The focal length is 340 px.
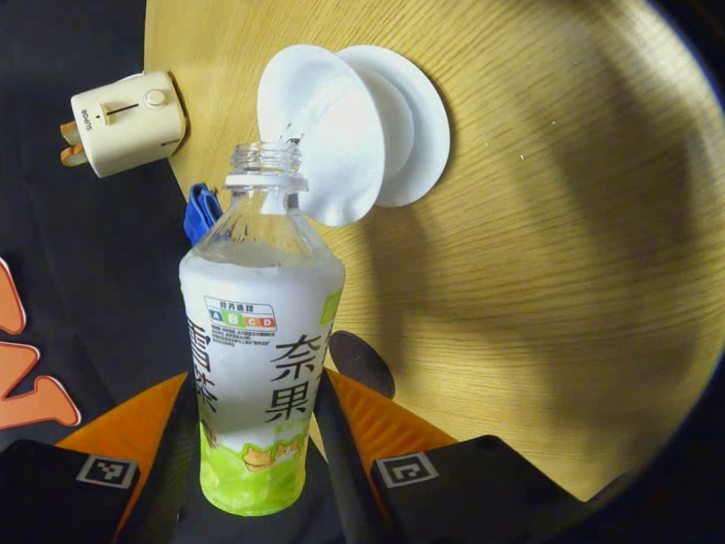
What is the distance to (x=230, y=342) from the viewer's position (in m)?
0.096

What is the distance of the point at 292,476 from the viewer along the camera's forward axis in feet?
0.444

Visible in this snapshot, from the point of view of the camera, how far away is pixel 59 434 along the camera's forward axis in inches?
13.52

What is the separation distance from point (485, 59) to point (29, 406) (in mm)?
766

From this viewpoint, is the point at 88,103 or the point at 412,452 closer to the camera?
the point at 412,452

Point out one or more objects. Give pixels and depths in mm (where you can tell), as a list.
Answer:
- tabletop (551, 224)
- dark coaster (360, 363)
- white teacup (319, 133)
- saucer (417, 121): 132 mm
- water bottle (261, 337)

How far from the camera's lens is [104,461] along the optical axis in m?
0.055

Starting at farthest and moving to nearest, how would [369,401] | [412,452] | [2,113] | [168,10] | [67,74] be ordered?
[67,74] → [2,113] → [168,10] → [369,401] → [412,452]

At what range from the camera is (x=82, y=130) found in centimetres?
28.2

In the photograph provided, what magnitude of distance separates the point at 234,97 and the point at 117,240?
0.404m

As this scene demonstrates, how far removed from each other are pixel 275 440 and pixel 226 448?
22mm

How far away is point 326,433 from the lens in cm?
11.3

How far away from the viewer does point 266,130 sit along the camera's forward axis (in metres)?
0.151

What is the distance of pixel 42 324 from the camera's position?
362 millimetres

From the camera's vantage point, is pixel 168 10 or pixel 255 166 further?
pixel 168 10

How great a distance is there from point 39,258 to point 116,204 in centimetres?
19.8

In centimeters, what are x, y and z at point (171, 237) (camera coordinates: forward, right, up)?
(55.1, -36.4, 7.2)

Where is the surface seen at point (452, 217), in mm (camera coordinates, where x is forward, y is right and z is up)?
(177, 52, 32)
